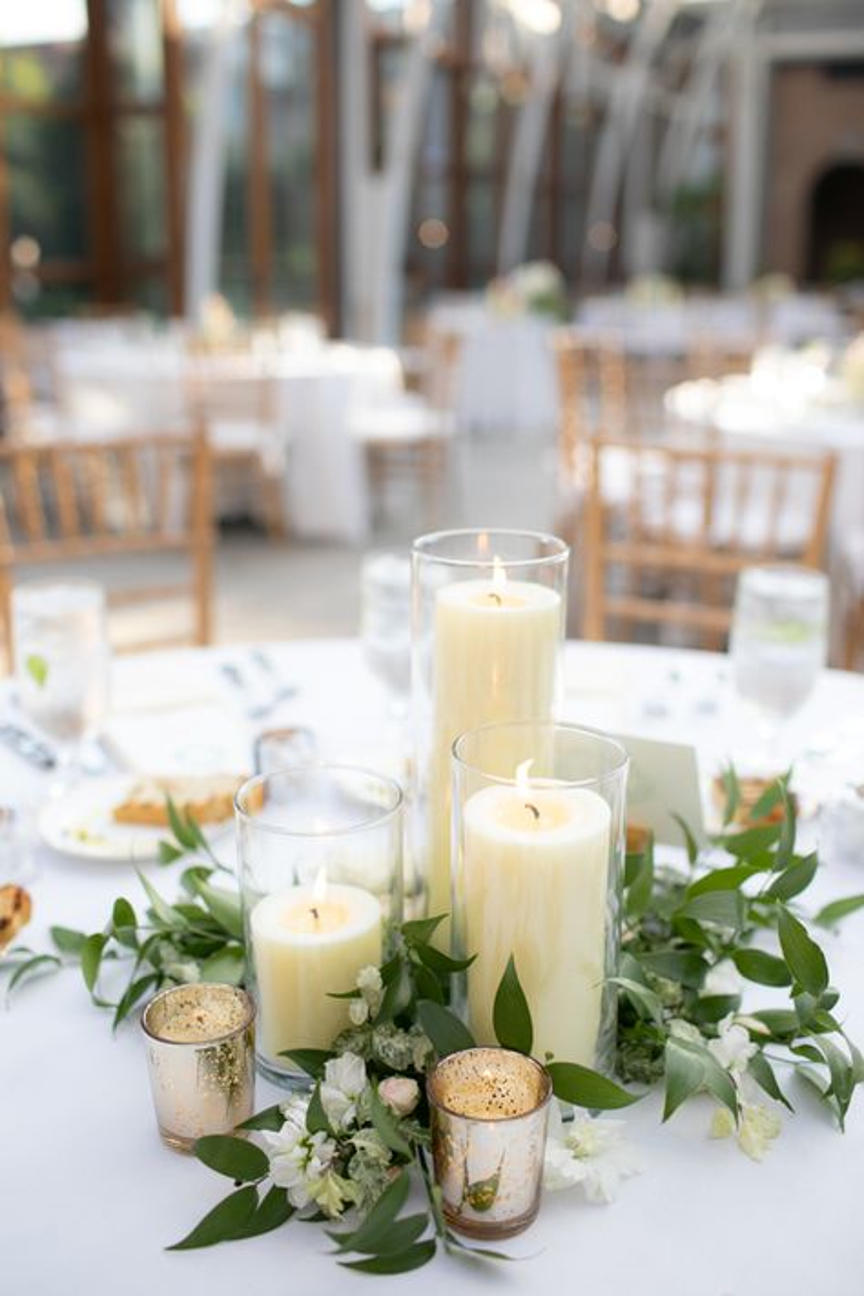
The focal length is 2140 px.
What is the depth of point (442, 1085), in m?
1.103
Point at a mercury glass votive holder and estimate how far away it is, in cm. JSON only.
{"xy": [489, 1140], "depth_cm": 106.4}
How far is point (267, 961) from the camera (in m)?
1.180
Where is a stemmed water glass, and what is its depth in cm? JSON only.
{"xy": [62, 664], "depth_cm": 158.5}
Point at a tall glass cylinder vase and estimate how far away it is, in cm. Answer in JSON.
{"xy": [478, 662], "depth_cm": 125.7}
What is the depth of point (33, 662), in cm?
157.4
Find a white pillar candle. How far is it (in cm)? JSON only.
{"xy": [487, 680], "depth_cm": 125.9}
